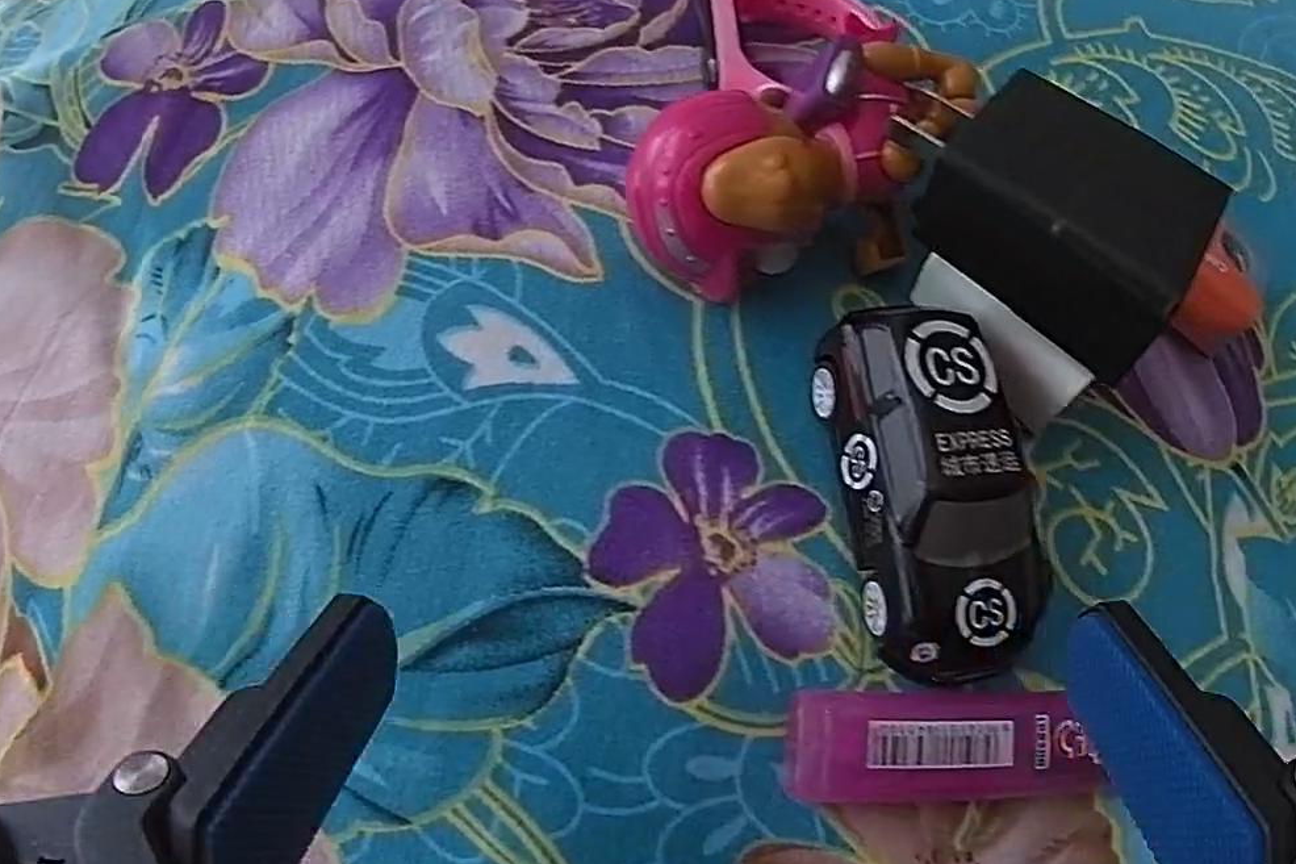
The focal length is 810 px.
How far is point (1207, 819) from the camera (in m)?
0.07
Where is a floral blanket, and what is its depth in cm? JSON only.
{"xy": [217, 284], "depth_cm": 16.2}
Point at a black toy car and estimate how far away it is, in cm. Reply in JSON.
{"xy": [932, 468], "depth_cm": 12.8}
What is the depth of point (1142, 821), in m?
0.08
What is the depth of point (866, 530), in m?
0.14
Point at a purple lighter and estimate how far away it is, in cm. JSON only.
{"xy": [858, 747], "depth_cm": 12.0}
